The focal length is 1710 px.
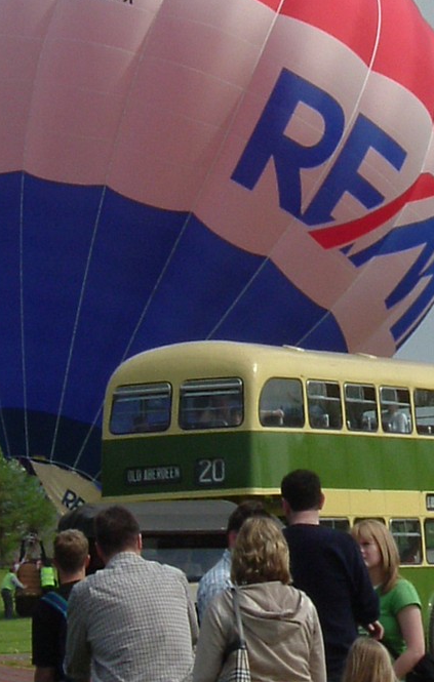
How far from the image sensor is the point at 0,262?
28.2 m

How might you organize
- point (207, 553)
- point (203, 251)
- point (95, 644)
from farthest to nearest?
point (203, 251), point (207, 553), point (95, 644)

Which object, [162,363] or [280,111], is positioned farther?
[280,111]

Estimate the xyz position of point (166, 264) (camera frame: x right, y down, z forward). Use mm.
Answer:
(-803, -1229, 27302)

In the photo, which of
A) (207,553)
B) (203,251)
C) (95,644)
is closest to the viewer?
(95,644)

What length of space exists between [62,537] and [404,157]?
2080 centimetres

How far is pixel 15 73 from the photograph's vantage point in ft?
92.8

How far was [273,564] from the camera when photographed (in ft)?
24.1

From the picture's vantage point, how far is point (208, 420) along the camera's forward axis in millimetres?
21626

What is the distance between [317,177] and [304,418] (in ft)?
22.7

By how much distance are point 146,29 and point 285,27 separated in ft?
7.36

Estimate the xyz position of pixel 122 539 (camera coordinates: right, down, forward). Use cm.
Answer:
(-43, 91, 783)

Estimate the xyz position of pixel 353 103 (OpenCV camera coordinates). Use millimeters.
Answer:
(2236, -3900, 28065)

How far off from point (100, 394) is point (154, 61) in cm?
540

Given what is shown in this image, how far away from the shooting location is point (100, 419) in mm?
27286

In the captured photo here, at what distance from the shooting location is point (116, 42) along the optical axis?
27.5m

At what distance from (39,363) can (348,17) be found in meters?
7.66

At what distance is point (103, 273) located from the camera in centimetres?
2740

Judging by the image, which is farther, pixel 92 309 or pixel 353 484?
pixel 92 309

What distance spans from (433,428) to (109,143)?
287 inches

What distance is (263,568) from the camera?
7.31 m

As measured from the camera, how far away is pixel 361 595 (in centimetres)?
827

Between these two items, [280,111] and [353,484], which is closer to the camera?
[353,484]
